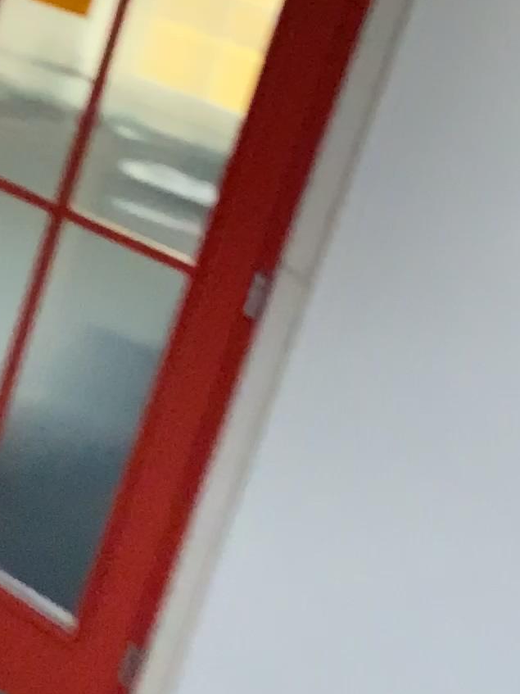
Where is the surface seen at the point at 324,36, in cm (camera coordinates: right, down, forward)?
(13, -62, 255)

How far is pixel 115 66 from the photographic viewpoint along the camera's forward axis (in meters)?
2.75

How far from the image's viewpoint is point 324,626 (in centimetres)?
255

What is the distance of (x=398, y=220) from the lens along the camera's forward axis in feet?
7.98

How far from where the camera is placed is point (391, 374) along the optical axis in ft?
8.06

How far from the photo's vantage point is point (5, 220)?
3.02 m

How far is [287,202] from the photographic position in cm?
260

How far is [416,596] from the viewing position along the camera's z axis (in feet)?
8.06

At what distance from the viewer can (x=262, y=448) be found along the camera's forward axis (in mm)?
2579

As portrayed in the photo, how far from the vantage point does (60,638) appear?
2.93 m

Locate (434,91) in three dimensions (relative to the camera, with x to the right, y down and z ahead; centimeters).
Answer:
(32, -47, 238)

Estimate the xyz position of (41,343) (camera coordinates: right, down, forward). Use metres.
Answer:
(-0.50, -0.01, 2.92)
